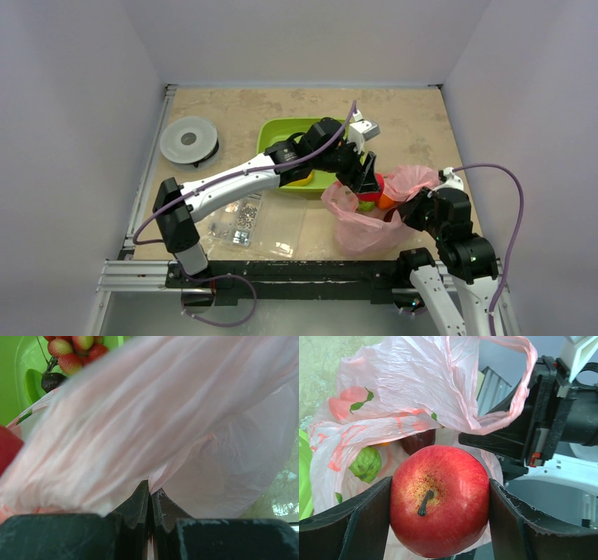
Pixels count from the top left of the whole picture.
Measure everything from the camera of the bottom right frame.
Please tell me the depth of the pink plastic bag located at (414,383) as seen from the camera. No need to be exact. Don't use digits.
Answer: twenty-four centimetres
Find out if the bumpy green fruit located at (366,464) is farther than 20 centimetres from the camera
Write 1 for yes and 0 for no.
Answer: 1
How far does the camera sit from the red fake fruit located at (439,499)? No need to be exact. Don't use digits.
Answer: twelve centimetres
Is pixel (501,521) nearer to the camera than pixel (448,397), or the other way round?
Answer: pixel (501,521)
the depth at pixel (522,412)? No need to be exact. Don't use digits.
Answer: twenty centimetres
Please report the distance between the lens and pixel (379,377). No need to be exact. Don't use digits.
Answer: twenty-four centimetres
What is the distance between the camera and pixel (446,406)? No need to be exact. Don't use digits.
Answer: twenty-two centimetres
